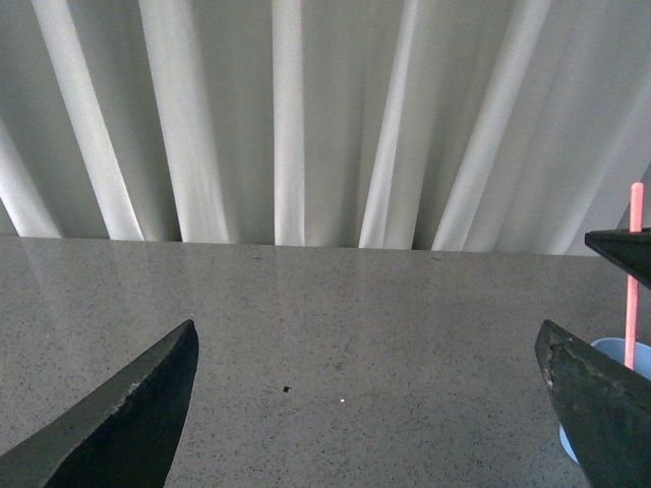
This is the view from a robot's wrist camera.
Operator: Tell me the gap between the fingertips and the blue cup at (611, 346). [inches] Digits only.
Robot: 13.7
